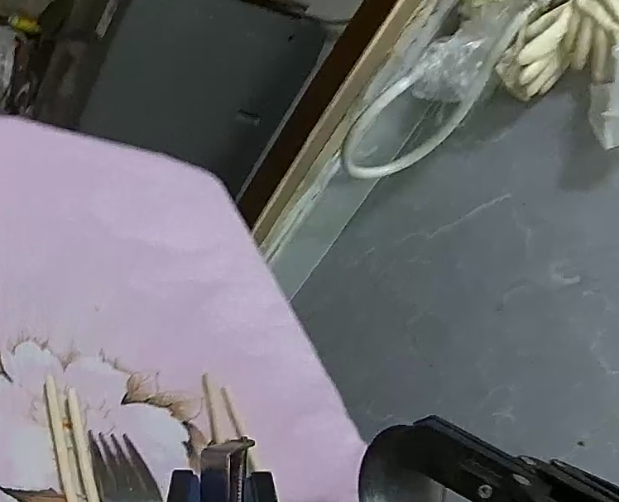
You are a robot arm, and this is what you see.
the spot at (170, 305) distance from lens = 12.1 in.
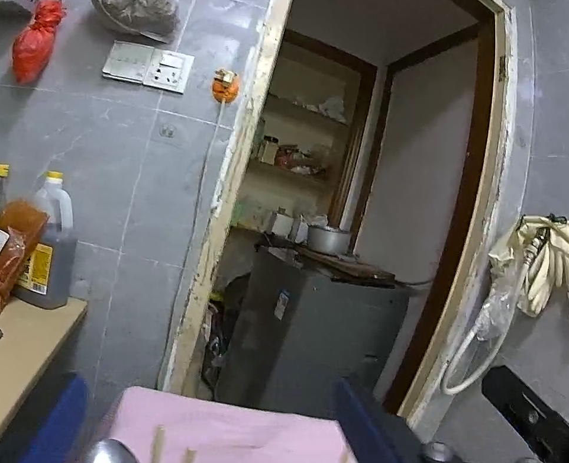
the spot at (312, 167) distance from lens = 85.0 in.
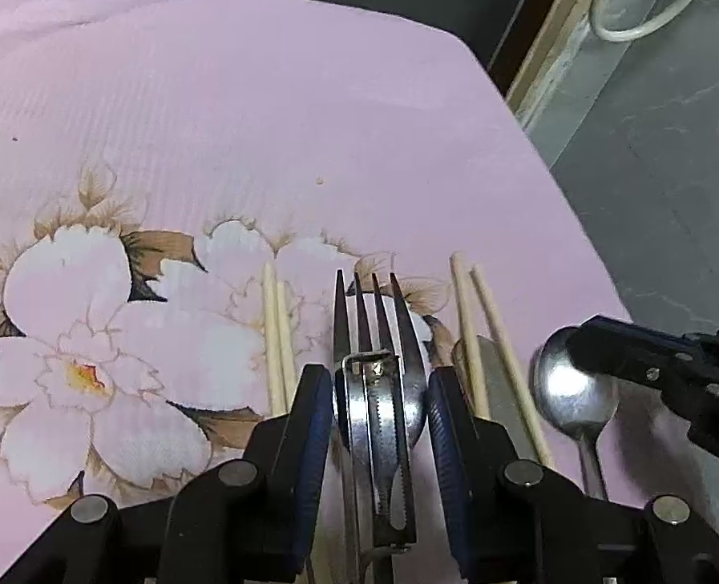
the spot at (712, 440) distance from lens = 4.6 in.
